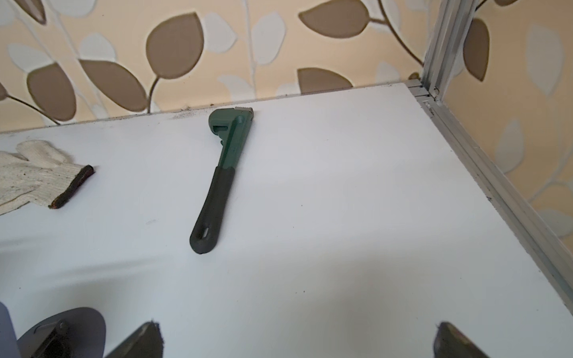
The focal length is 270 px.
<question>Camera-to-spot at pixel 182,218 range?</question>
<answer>309 mm</answer>
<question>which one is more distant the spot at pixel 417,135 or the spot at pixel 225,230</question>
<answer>The spot at pixel 417,135</answer>
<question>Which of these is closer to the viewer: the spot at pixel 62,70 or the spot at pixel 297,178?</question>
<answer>The spot at pixel 297,178</answer>
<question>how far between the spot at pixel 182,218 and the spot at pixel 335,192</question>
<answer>178 mm</answer>
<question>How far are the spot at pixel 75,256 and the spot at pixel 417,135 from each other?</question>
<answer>437 mm</answer>
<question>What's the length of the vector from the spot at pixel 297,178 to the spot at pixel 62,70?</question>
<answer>418 mm</answer>
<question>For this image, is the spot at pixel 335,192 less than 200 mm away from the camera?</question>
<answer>No</answer>
